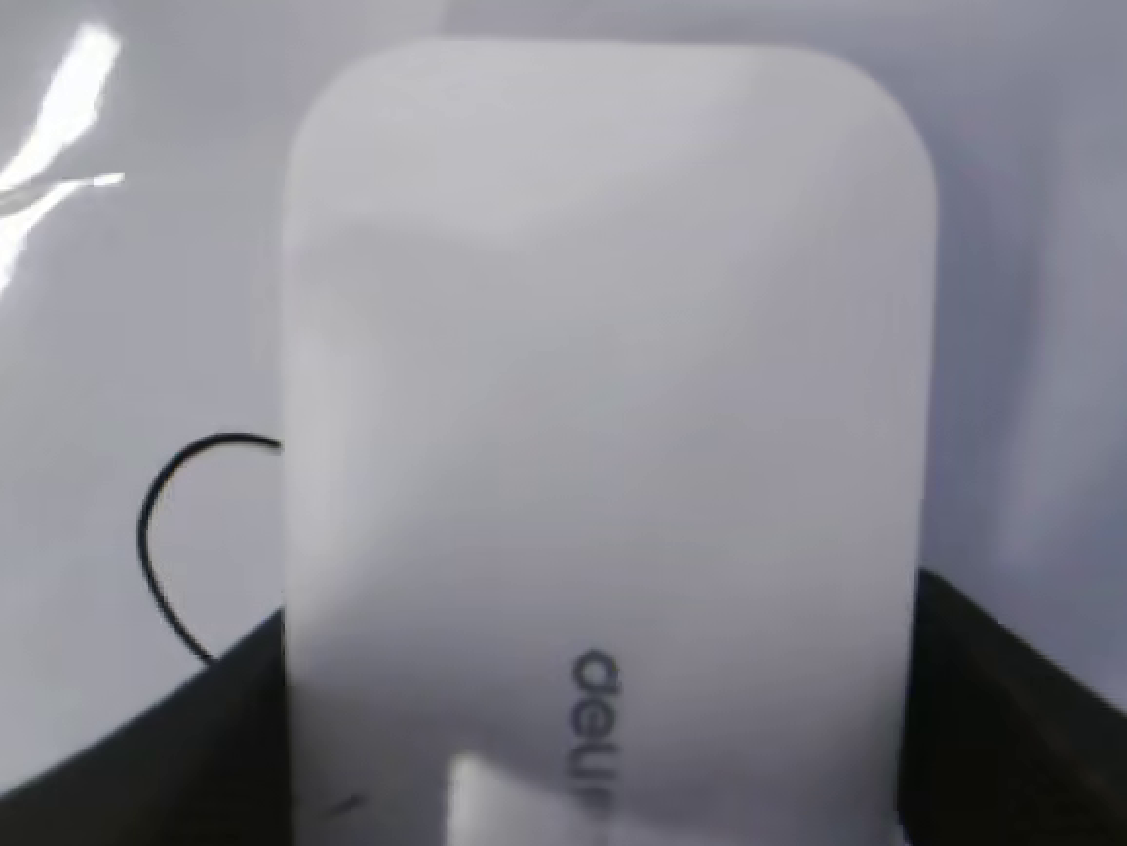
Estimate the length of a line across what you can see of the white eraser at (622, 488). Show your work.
Real span ~ 6.3 cm
Edges: (287, 488), (921, 488)
Span in the image = 921 - 287 = 634 px
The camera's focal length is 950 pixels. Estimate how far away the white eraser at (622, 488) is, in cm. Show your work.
Distance = focal length * real span / span in the image = 950 * 6.3 / 634 = 9.4 cm
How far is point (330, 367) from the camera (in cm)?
9.2
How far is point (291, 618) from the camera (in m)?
0.096
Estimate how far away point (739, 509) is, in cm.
9.5
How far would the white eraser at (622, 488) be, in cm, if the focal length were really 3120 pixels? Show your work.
Distance = focal length * real span / span in the image = 3120 * 6.3 / 634 = 31.0 cm
